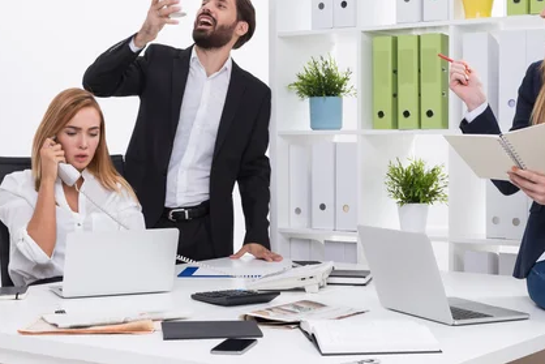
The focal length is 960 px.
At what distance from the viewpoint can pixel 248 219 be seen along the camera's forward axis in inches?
138

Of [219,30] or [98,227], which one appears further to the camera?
[219,30]

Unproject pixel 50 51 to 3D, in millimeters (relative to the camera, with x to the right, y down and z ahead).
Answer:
(-973, -572, 4244)

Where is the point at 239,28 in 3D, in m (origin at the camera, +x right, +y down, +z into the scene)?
(-0.12, -0.57, 3.53)

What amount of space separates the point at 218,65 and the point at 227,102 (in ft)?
0.50

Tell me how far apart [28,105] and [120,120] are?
590 mm

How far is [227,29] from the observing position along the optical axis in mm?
3505

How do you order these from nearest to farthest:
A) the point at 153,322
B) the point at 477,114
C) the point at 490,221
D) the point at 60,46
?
the point at 153,322 → the point at 477,114 → the point at 490,221 → the point at 60,46

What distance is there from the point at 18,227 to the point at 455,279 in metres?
1.24

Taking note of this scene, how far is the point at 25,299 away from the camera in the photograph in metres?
2.33

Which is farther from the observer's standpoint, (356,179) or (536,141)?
(356,179)

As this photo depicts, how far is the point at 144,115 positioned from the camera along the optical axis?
3511 mm

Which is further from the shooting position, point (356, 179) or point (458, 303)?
point (356, 179)

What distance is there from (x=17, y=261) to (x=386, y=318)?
1223 millimetres

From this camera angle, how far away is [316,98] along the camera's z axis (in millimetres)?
3719

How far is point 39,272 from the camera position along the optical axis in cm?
279

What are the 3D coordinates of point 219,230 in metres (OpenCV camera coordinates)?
(-0.19, 0.17, 3.45)

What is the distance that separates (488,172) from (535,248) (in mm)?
232

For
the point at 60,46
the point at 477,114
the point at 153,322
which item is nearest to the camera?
the point at 153,322

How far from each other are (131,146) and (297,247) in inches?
32.2

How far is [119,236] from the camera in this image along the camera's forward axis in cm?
232

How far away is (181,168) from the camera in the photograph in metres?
3.41

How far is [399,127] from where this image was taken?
11.7ft
